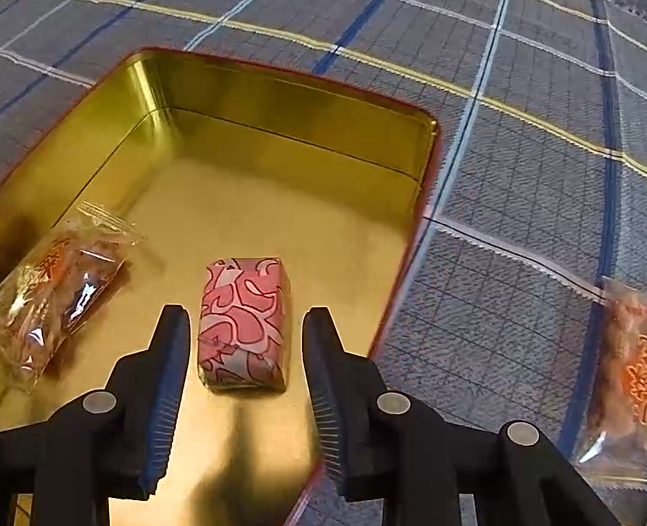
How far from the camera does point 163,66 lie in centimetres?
22.1

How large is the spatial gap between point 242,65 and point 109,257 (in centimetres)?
11.8

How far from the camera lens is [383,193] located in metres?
0.226

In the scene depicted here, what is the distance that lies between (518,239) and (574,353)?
0.066m

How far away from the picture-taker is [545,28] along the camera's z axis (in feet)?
1.069

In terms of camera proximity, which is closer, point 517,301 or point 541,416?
point 541,416

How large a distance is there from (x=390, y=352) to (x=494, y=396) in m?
0.052

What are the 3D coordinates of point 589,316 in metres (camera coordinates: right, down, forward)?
(0.137, 0.031, 0.196)

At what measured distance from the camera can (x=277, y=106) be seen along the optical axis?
0.736 feet

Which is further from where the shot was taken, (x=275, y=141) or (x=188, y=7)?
(x=188, y=7)

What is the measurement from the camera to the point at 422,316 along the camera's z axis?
0.196 m

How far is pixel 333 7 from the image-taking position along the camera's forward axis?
32.4 centimetres

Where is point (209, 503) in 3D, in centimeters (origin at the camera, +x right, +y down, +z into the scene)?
(-4.0, 9.7, 15.3)

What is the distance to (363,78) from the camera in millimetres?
275

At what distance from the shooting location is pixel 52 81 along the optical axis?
27.6cm

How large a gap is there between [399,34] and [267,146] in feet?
0.515

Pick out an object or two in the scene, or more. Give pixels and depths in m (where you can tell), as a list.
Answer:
- gold tin (298, 120): 0.228 m
- clear orange-printed snack bag (54, 300)
- pink patterned packet (244, 325): 0.162 m
